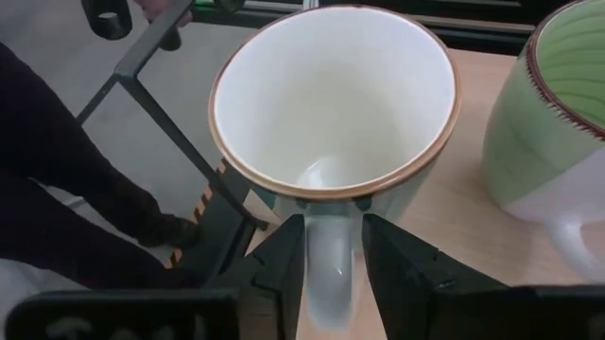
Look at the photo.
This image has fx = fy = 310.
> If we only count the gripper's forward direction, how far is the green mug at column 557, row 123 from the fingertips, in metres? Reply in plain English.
Measured along the approach axis, the fingertips are short of the green mug at column 557, row 123 by 0.020 m.
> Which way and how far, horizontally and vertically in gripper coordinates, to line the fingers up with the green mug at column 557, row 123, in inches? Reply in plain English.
Aligning the claw with the green mug at column 557, row 123 in the gripper's frame takes 3.4 in right and 1.3 in up.
